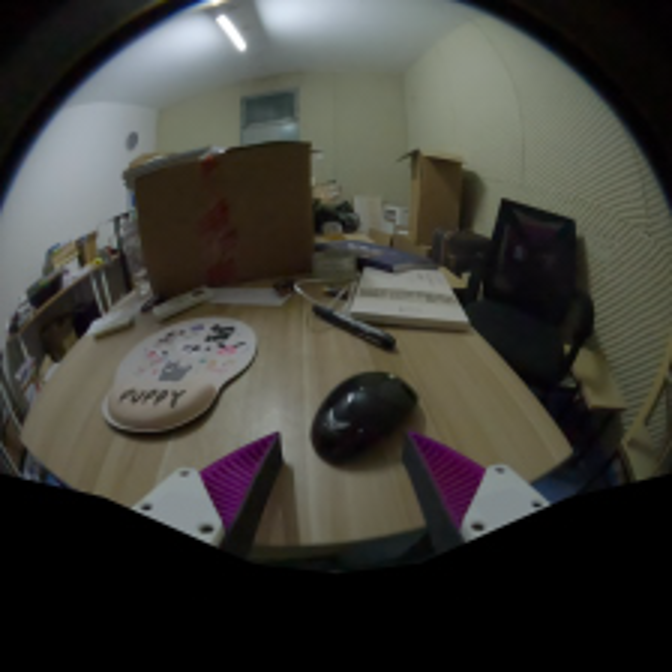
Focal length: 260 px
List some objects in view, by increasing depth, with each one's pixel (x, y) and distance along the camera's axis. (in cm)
black computer mouse: [364, 409], 20.0 cm
puppy mouse pad: [178, 370], 29.1 cm
black pen: [331, 316], 38.6 cm
white book: [421, 298], 41.9 cm
brown cardboard box: [238, 214], 50.1 cm
black office chair: [526, 301], 101.2 cm
brown cardboard box: [436, 178], 170.2 cm
brown cardboard box: [400, 241], 232.8 cm
brown cardboard box: [382, 238], 268.0 cm

